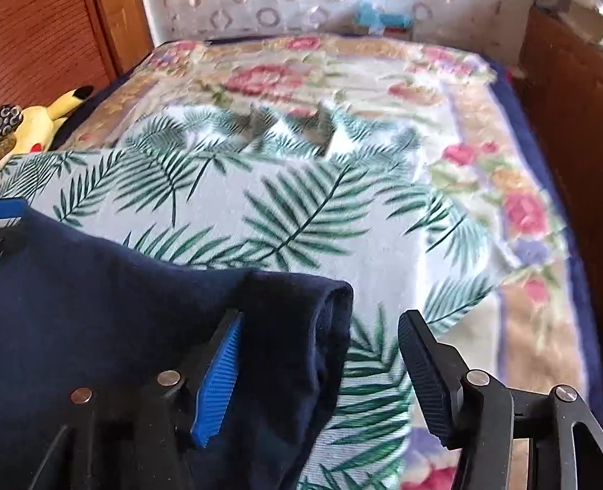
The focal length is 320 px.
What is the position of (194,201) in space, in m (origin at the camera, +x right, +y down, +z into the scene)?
(-0.058, -0.023, 0.165)

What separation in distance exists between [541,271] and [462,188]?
0.206m

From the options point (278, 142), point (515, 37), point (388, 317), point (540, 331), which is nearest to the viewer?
point (388, 317)

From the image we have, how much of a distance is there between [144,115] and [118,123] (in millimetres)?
86

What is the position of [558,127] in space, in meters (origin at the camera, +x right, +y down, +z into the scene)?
(1.136, -0.518, 0.989)

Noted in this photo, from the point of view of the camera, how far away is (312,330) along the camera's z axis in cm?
9.9

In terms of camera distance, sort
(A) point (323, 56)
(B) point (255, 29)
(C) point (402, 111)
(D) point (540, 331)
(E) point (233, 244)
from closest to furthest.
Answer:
(E) point (233, 244), (D) point (540, 331), (C) point (402, 111), (A) point (323, 56), (B) point (255, 29)

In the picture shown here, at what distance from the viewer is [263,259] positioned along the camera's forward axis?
0.459ft

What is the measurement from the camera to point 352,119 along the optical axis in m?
0.629

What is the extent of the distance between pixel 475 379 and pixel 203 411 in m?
0.069

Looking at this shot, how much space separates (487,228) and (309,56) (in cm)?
83.6

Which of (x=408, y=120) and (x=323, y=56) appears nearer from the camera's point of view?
(x=408, y=120)

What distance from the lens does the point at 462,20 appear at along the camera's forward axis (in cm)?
123.8

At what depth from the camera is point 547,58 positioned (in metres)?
1.005

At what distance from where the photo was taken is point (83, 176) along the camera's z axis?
0.648 feet

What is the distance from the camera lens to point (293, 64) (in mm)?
918

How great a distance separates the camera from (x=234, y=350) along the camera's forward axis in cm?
9.6

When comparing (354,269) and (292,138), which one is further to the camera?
(292,138)

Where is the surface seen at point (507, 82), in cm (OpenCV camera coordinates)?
(70.5, -56.2, 82.0)

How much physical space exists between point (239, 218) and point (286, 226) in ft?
0.081

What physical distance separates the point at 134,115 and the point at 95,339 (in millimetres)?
910

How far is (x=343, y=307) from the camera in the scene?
0.109 meters

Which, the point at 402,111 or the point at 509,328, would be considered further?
the point at 402,111
